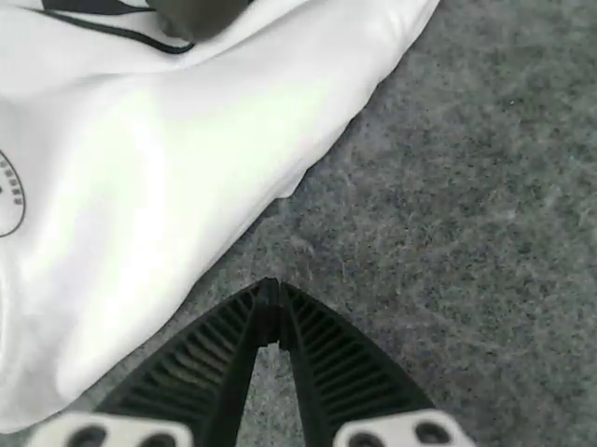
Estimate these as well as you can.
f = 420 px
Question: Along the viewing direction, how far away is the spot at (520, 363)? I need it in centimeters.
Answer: 12.4 centimeters

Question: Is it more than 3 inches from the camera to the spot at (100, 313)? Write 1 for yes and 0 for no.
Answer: 1

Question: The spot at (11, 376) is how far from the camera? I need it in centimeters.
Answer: 12.8 centimeters

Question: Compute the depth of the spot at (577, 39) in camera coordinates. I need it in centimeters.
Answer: 13.3 centimeters

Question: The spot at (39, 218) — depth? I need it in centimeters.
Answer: 15.2 centimeters

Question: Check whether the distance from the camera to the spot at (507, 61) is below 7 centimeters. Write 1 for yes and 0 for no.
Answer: 0

